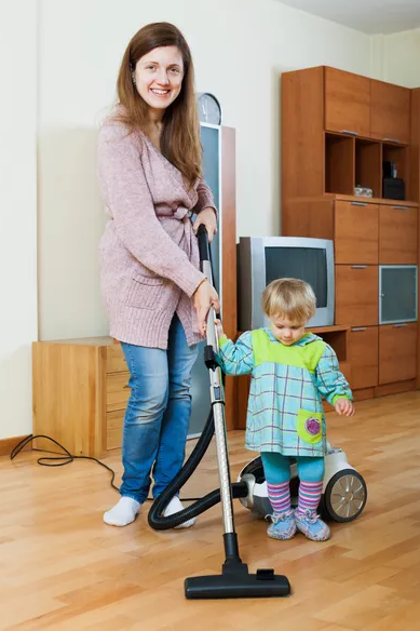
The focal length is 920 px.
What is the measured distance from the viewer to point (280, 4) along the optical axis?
18.0 ft

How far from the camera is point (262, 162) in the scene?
540 centimetres

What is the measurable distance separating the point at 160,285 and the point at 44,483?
1.12 metres

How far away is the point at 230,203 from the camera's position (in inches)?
178

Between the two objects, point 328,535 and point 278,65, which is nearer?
point 328,535

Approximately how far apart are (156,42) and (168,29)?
0.06m

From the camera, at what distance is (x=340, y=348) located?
538 cm

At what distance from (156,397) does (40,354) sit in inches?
59.0

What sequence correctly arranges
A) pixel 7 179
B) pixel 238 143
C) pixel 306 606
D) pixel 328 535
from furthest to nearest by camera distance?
1. pixel 238 143
2. pixel 7 179
3. pixel 328 535
4. pixel 306 606

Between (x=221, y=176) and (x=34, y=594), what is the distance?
8.95ft

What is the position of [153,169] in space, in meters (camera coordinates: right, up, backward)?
(-0.15, 0.40, -2.52)

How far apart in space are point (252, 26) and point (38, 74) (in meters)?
1.71

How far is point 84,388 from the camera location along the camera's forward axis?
3808 millimetres

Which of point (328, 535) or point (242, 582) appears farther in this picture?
point (328, 535)

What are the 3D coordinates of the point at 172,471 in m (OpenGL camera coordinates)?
(-0.11, -0.46, -2.71)

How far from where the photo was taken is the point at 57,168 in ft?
13.6

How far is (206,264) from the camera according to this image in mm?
2494

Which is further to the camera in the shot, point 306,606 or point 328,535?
point 328,535

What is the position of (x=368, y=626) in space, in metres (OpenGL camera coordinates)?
(0.33, -0.64, -1.88)

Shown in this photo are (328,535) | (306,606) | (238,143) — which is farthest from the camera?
(238,143)

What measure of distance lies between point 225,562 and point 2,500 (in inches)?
44.0

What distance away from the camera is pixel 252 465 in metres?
2.76

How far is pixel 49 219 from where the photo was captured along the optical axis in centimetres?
412
